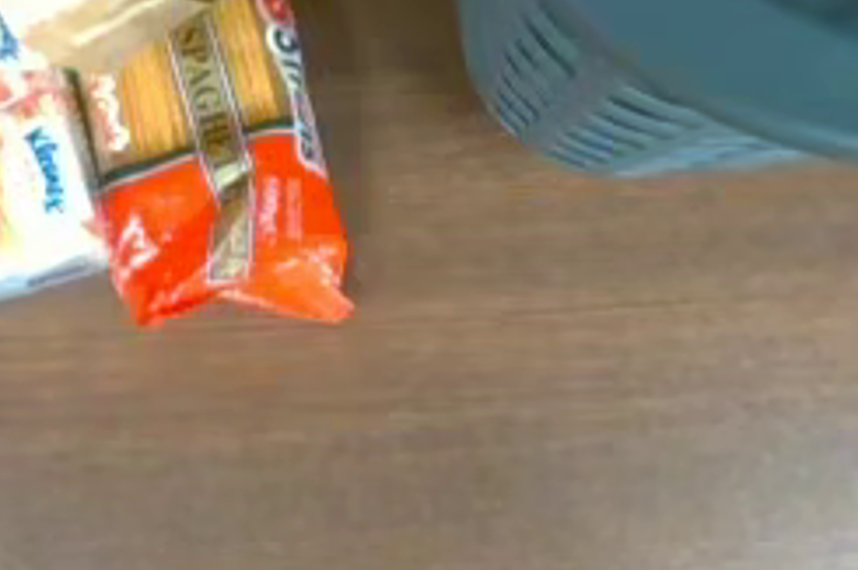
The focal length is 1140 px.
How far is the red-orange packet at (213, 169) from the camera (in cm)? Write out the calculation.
Physical span ≈ 9.7 cm
Edges: (187, 24), (237, 300)
Apparent span = sqrt((237 - 187)^2 + (300 - 24)^2) = 280 px
Depth = focal length * physical span / apparent span = 1140 * 9.7 / 280 = 39.5 cm
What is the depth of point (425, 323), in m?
0.43
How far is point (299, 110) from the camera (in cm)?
40.2
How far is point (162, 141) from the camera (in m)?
0.39
